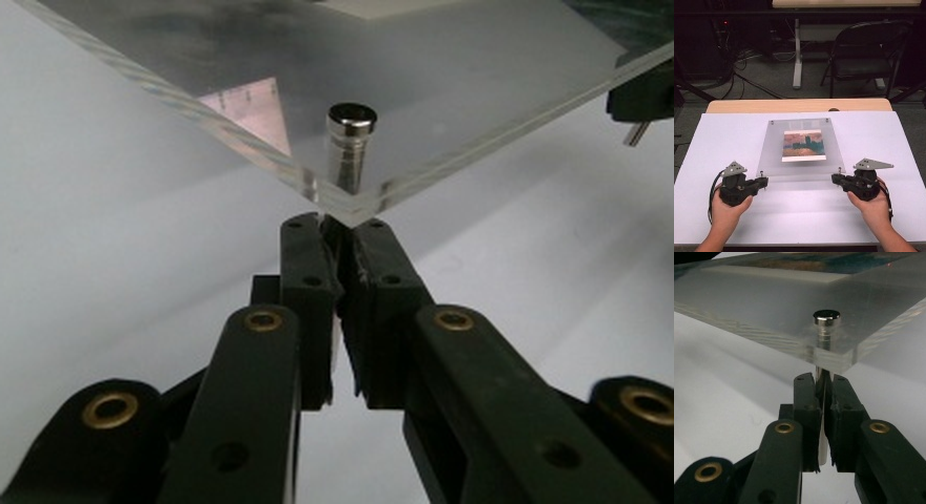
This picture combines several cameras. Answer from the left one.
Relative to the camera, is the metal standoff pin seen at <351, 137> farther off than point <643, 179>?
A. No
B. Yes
A
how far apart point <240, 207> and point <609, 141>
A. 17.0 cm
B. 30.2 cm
B
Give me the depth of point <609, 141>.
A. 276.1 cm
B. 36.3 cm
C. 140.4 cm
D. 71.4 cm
B
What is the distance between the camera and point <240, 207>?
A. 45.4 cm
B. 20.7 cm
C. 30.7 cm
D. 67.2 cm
B
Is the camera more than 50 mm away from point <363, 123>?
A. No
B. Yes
B
